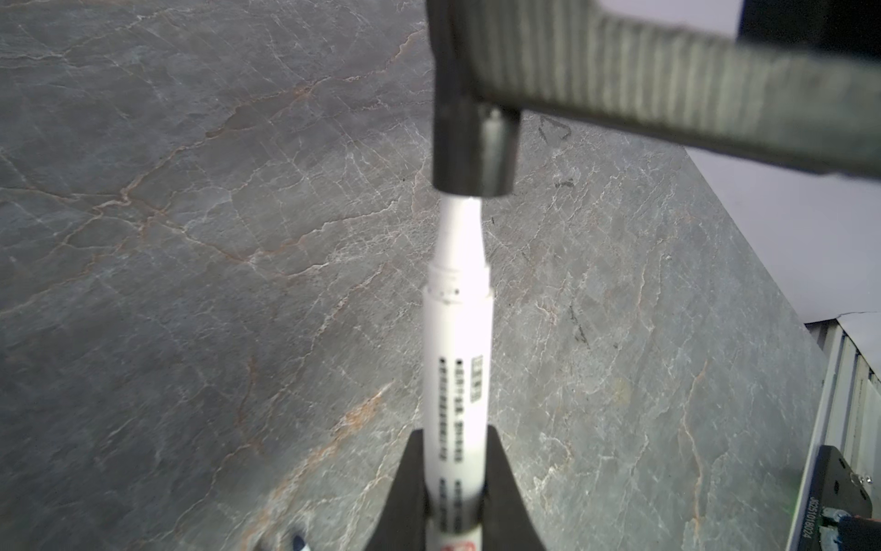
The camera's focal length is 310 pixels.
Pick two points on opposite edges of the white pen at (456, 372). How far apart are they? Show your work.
Physical span ≈ 1.3 cm
Endpoints: (423, 372), (489, 372)
Span in the image = 489 - 423 = 66 px
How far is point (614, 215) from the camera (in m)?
0.321
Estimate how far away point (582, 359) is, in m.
0.245
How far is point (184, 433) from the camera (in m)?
0.141
